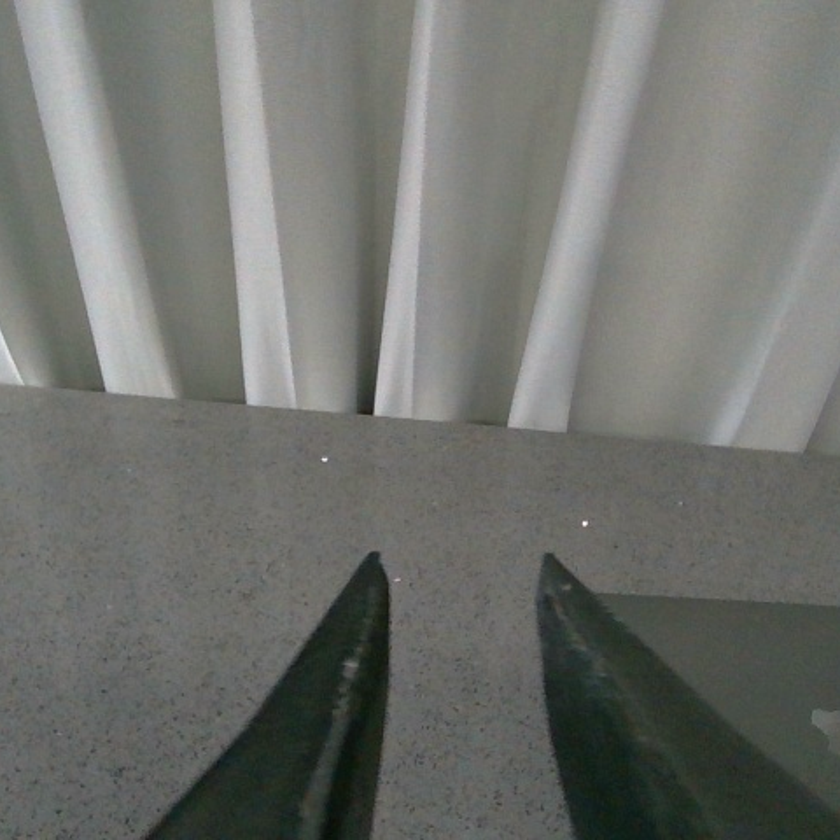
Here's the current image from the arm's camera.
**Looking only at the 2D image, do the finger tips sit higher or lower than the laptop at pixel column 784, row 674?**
Higher.

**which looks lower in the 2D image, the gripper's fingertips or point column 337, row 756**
Point column 337, row 756.

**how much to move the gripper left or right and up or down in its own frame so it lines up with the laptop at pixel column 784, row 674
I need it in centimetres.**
Right 23.3 centimetres / down 27.1 centimetres.

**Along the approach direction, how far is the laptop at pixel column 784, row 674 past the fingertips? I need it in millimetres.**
213 millimetres.

